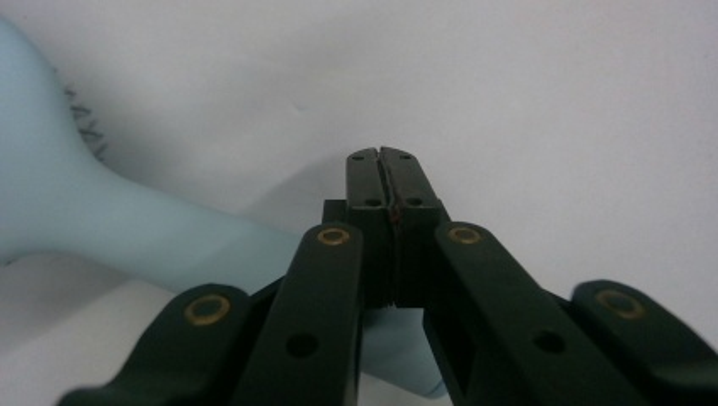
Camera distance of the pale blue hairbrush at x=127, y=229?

9.4 cm

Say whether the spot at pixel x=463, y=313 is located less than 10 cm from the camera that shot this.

yep

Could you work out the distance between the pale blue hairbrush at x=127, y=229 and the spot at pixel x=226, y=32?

6.9 cm

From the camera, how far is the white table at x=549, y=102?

12.8 cm

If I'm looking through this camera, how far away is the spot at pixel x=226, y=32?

11.9 cm

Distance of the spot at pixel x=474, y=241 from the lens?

7.6 cm

